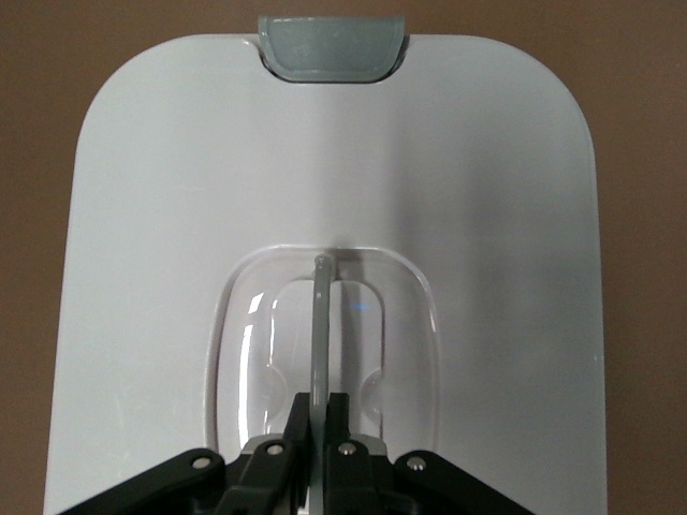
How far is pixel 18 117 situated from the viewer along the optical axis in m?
0.31

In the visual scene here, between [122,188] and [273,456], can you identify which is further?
[122,188]

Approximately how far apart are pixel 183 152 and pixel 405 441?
0.531 ft

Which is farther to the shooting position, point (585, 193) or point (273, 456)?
point (585, 193)

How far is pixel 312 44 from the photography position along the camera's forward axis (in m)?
0.19

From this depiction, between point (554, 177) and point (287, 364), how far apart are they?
0.469 ft

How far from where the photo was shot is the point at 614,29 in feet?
0.96

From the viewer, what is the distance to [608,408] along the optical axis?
0.27 meters

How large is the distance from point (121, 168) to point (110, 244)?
0.04 meters

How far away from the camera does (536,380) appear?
0.17 meters

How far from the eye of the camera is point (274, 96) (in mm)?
193

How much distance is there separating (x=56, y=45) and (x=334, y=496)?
38.5 cm

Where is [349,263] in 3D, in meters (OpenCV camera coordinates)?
(0.001, 0.001, 0.186)

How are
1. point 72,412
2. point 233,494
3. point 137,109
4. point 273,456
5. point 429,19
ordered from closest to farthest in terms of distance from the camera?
1. point 233,494
2. point 273,456
3. point 72,412
4. point 137,109
5. point 429,19

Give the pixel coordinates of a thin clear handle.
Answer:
(319, 334)

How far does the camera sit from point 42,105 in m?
0.31

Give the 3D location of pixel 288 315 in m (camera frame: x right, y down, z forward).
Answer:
(-0.026, 0.024, 0.183)

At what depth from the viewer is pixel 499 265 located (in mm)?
182
